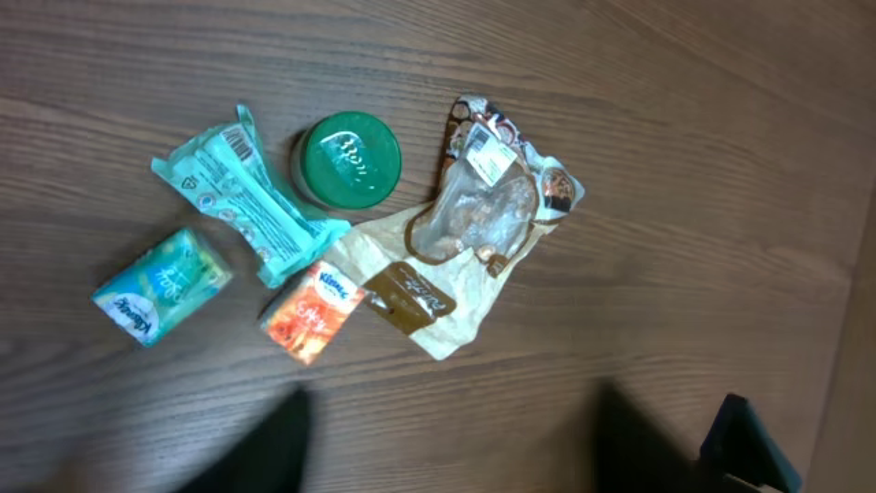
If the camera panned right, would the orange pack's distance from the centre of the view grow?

yes

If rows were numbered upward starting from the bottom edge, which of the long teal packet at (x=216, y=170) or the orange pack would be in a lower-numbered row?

the orange pack

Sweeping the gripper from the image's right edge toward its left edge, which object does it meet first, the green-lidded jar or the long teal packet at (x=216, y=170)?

the green-lidded jar

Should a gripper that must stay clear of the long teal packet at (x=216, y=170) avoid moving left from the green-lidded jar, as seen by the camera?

yes

